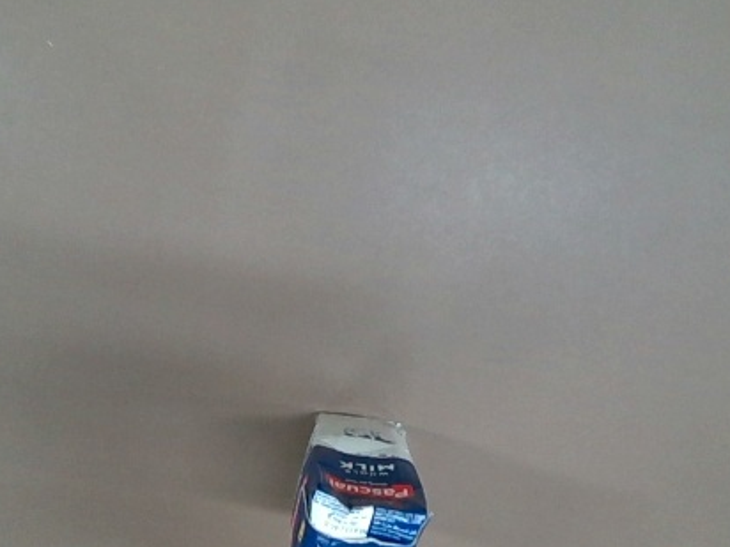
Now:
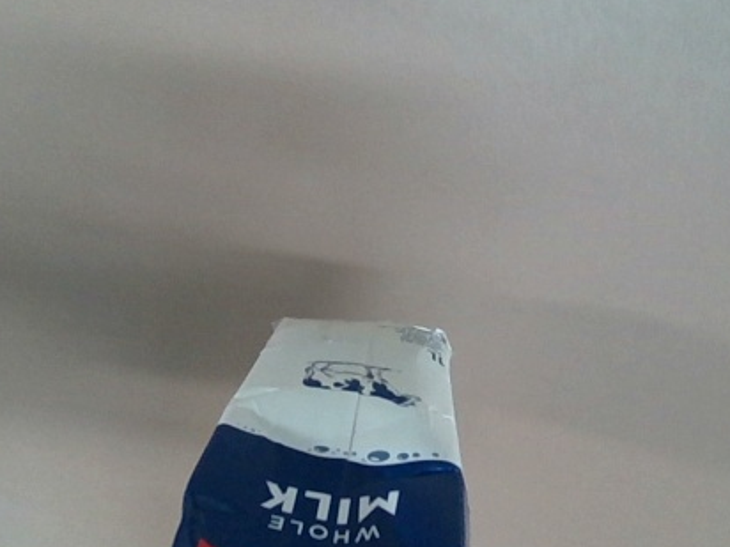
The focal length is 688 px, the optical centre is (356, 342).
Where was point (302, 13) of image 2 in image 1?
[299, 236]
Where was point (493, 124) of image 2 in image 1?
[429, 311]
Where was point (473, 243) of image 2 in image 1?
[417, 393]
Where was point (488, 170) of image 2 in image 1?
[426, 342]
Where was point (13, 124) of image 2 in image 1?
[83, 303]
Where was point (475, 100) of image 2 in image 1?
[416, 294]
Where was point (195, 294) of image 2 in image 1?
[208, 430]
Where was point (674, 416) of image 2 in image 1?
[572, 526]
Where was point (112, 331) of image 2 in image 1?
[138, 460]
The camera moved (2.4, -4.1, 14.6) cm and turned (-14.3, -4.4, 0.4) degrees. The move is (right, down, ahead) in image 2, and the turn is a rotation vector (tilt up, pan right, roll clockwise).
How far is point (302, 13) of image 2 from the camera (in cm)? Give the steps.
Match in image 1: (299, 236)
Lens distortion: small
With the camera's turn undone = (299, 236) rotated by (14.3, 4.4, -0.4) degrees = (349, 50)
Shift in x = 349 - 302 = 47 px
Pixels from centre = 349 - 356 = -7 px
Depth = (focal length × move right - pixels from centre × move ahead) / shift = (688 × 2.4 - (-7) × 14.6) / 47 = (1651.2 - (-102.2)) / 47 = 1753.4 / 47 = 37.3 cm
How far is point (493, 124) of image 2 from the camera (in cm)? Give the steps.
Match in image 1: (429, 311)
Lens distortion: small
With the camera's turn undone = (429, 311) rotated by (14.3, 4.4, -0.4) degrees = (487, 131)
Shift in y = 131 - 124 = 7 px, too small to triangulate
Estimated depth ≈ 38.6 cm
